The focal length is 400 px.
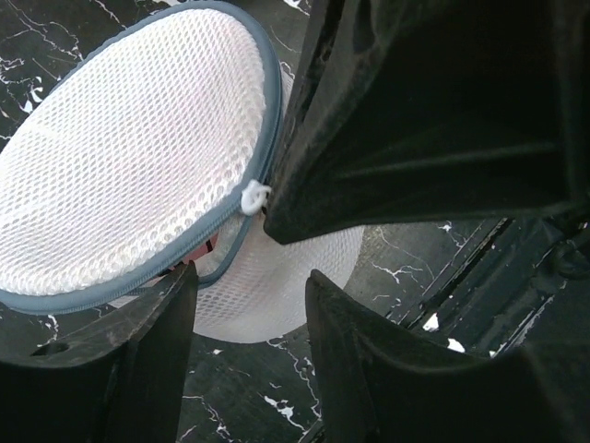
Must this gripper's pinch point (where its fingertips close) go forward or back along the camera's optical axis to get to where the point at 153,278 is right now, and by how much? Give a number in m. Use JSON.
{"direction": "back", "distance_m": 0.023}

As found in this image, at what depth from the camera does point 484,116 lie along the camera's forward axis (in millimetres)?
85

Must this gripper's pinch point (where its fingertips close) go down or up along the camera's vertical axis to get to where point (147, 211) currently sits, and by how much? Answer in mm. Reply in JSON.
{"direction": "up", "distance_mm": 24}

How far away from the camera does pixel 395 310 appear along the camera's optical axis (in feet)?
1.083

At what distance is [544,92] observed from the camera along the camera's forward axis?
72 mm

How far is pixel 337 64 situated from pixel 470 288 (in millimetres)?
308

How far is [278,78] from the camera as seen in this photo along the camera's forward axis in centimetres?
14.5

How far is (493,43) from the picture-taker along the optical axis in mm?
72

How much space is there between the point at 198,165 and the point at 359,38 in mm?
80

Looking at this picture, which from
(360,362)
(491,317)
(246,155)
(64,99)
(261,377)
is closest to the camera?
(360,362)

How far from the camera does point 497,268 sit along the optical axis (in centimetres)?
34.2

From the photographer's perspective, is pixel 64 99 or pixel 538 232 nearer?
pixel 64 99

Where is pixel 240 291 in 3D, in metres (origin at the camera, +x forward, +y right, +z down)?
(0.161, -0.023, 0.028)

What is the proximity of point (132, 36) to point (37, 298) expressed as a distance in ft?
0.434

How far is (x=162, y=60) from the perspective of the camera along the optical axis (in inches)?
6.82

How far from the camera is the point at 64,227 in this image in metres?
0.140

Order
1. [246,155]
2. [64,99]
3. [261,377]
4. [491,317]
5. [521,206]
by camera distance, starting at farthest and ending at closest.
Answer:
[491,317]
[261,377]
[64,99]
[246,155]
[521,206]

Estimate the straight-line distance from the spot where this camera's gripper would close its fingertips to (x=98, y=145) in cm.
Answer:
8.4

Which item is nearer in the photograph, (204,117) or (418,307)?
(204,117)

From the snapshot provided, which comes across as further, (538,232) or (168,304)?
(538,232)

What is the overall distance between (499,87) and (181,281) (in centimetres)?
9.5

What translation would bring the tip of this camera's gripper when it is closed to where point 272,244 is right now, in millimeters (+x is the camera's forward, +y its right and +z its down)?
(9, 8, -11)

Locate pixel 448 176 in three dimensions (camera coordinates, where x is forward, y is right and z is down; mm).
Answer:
(101, 37, -11)

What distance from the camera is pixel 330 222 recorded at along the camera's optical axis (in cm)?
11.8

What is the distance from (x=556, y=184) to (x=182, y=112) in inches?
4.81

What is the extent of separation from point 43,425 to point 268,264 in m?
0.117

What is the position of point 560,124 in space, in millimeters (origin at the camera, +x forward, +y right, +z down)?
(74, 46, -17)
